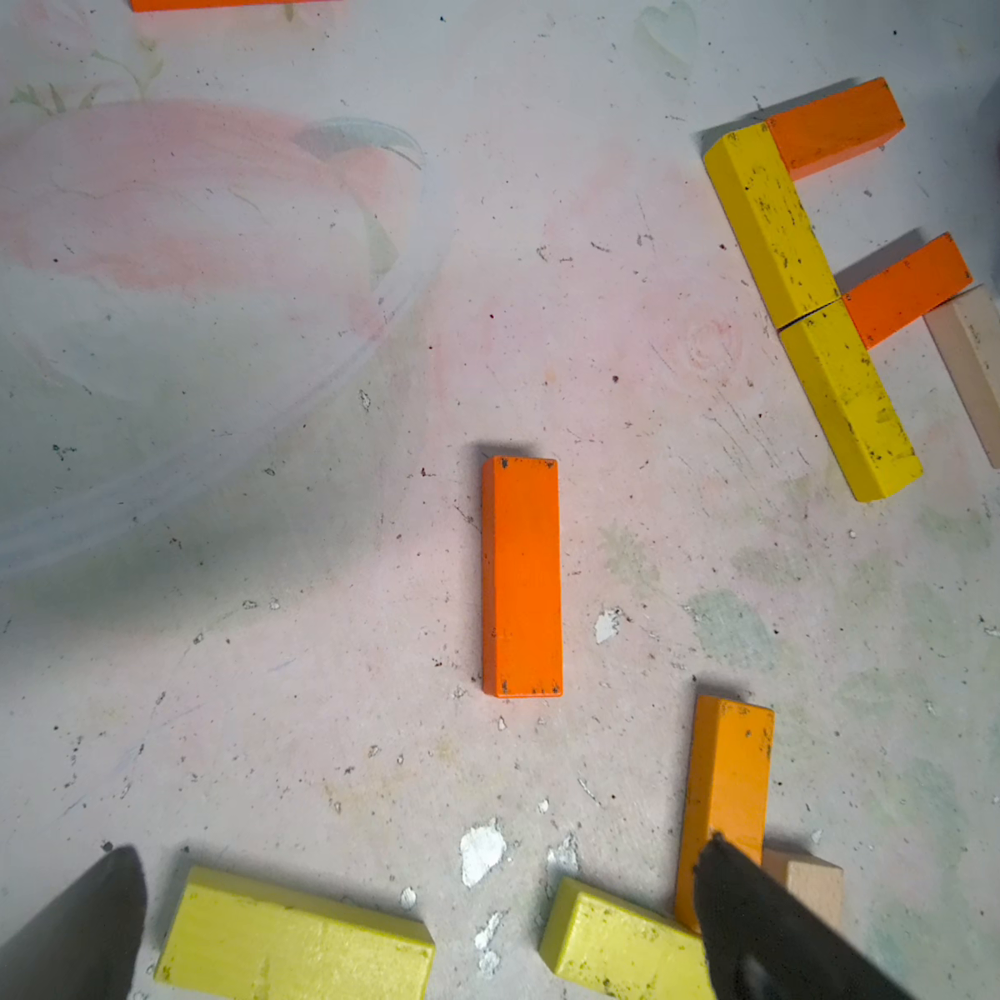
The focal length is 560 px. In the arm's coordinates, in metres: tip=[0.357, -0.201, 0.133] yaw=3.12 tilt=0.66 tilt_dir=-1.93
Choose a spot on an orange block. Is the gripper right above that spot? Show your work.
Orange block: pixel (522, 622)
Where the gripper would land: (340, 721)
Gap right in the picture ~ 0.067 m
Gap up in the picture ~ 0.034 m
Picture right, in the arm's axes = (cos(yaw), sin(yaw)) = (cos(3.12), sin(3.12)) = (-1.000, 0.022)
Picture up, in the arm's axes = (-sin(yaw), cos(yaw)) = (-0.022, -1.000)
Move = gap right * picture right + gap up * picture up = 0.067 * (-1.000, 0.022) + 0.034 * (-0.022, -1.000) = (-0.068, -0.033) m
Goal = tip + move = (0.357, -0.201) + (-0.068, -0.033) = (0.289, -0.234) m
Distance to move = sqrt((-0.068)**2 + (-0.033)**2) = 0.076 m
Lined up (within 0.02 m)? 0.076 >= 0.02, so no
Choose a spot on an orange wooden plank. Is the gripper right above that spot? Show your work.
Orange wooden plank: pixel (733, 731)
Where the gripper would land: (340, 721)
Gap right in the picture ~ 0.160 m
Gap up in the picture ~ -0.007 m
Picture right, in the arm's axes = (cos(yaw), sin(yaw)) = (cos(3.12), sin(3.12)) = (-1.000, 0.022)
Picture up, in the arm's axes = (-sin(yaw), cos(yaw)) = (-0.022, -1.000)
Move = gap right * picture right + gap up * picture up = 0.160 * (-1.000, 0.022) + (-0.007) * (-0.022, -1.000) = (-0.160, 0.011) m
Goal = tip + move = (0.357, -0.201) + (-0.160, 0.011) = (0.197, -0.190) m
Distance to move = sqrt((-0.160)**2 + 0.011**2) = 0.160 m
Lined up (within 0.02 m)? 0.160 >= 0.02, so no
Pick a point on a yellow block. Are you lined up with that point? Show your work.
Yellow block: pixel (745, 164)
Where the gripper would land: (340, 721)
Gap right in the picture ~ 0.182 m
Gap up in the picture ~ 0.234 m
Picture right, in the arm's axes = (cos(yaw), sin(yaw)) = (cos(3.12), sin(3.12)) = (-1.000, 0.022)
Picture up, in the arm's axes = (-sin(yaw), cos(yaw)) = (-0.022, -1.000)
Move = gap right * picture right + gap up * picture up = 0.182 * (-1.000, 0.022) + 0.234 * (-0.022, -1.000) = (-0.187, -0.230) m
Goal = tip + move = (0.357, -0.201) + (-0.187, -0.230) = (0.170, -0.431) m
Distance to move = sqrt((-0.187)**2 + (-0.230)**2) = 0.296 m
Lined up (within 0.02 m)? 0.296 >= 0.02, so no
